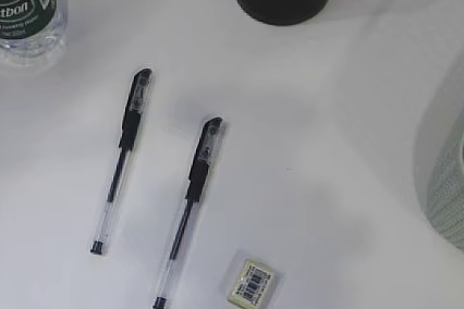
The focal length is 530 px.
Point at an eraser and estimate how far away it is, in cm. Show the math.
Pixel: (253, 285)
Endpoints: (243, 308), (264, 264)
Size in the image = √((264 − 243)² + (308 − 264)²) = 49 px
Real size ≈ 3.3 cm
Distance from the camera = focal length × real size / size in the image = 530 × 3.3 / 49 = 35.7 cm
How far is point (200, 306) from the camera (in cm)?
36.8
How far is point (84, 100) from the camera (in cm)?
41.8
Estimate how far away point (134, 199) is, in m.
0.393
